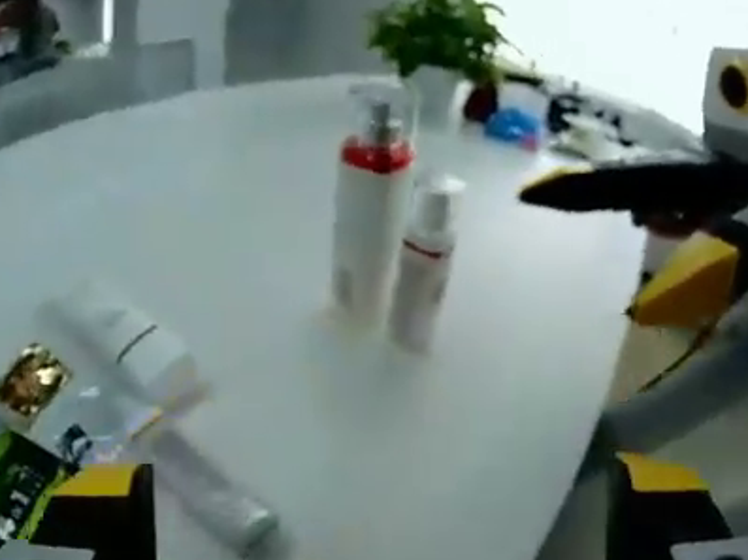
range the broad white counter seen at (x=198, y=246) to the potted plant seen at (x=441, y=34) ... 77.1 centimeters
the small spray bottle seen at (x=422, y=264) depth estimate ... 24.0 centimeters
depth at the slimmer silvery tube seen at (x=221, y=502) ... 15.5 centimeters
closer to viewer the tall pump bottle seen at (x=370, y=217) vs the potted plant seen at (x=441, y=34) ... the tall pump bottle
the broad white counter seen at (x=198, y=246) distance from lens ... 35.8 centimeters
